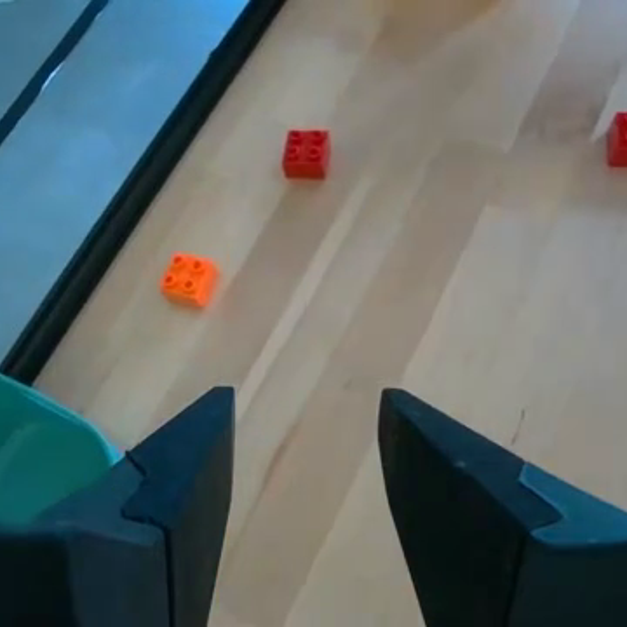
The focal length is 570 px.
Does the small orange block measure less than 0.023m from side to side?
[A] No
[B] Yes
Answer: A
